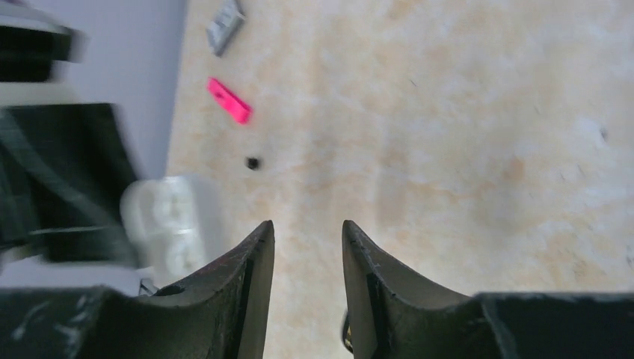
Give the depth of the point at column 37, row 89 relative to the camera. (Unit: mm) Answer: 213 mm.
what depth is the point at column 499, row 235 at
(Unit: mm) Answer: 253 mm.
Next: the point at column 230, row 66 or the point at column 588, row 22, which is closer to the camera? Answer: The point at column 588, row 22.
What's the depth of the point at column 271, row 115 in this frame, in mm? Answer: 474 mm.
